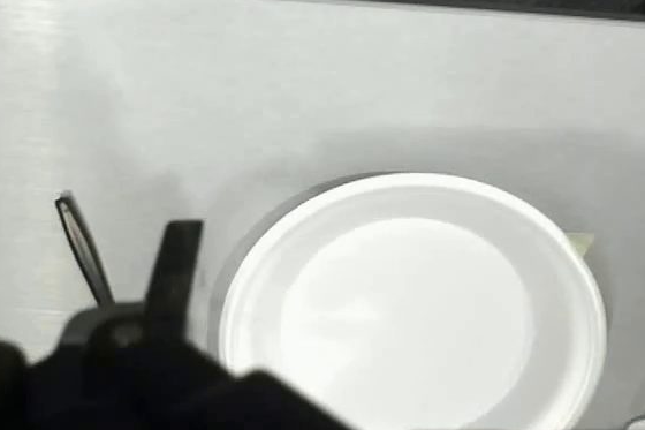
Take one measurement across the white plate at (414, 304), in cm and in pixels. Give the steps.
Actual size ≈ 21.9 cm
Opposite edges: (221, 316), (601, 299)
Size in pixels = √((601 - 221)² + (316 - 299)²) = 380 px
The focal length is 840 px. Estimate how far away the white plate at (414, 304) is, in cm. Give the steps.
Depth = focal length · actual size / size in pixels = 840 · 21.9 / 380 = 48.4 cm
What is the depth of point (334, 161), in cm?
49.4
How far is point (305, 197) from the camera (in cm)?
50.1
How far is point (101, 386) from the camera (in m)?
0.11
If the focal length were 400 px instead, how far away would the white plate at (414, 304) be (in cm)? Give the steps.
Depth = focal length · actual size / size in pixels = 400 · 21.9 / 380 = 23.1 cm
